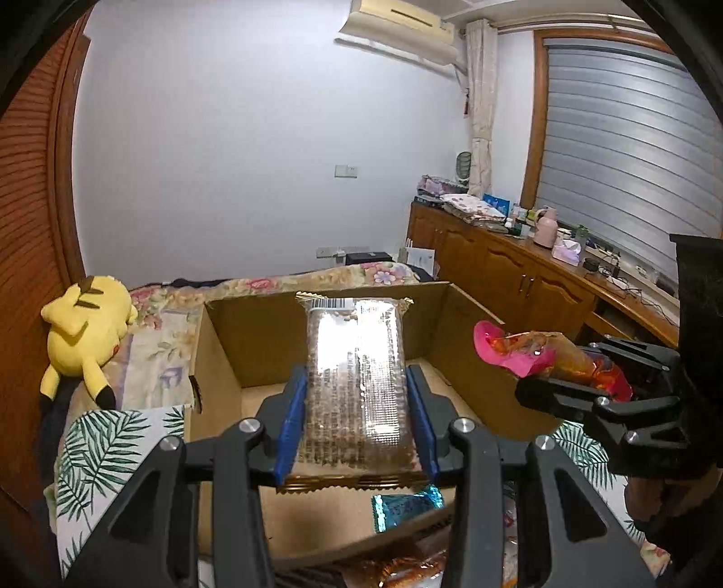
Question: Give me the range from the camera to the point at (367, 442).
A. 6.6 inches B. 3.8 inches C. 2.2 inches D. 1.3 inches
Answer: B.

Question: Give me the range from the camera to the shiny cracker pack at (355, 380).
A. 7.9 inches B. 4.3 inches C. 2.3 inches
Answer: B.

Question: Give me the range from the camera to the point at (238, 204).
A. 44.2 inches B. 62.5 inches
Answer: B.

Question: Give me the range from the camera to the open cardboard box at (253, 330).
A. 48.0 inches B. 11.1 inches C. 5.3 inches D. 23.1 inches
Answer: B.

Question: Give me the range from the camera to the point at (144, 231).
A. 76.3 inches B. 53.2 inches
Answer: B.

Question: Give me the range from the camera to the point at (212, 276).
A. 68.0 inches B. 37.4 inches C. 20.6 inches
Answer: A.

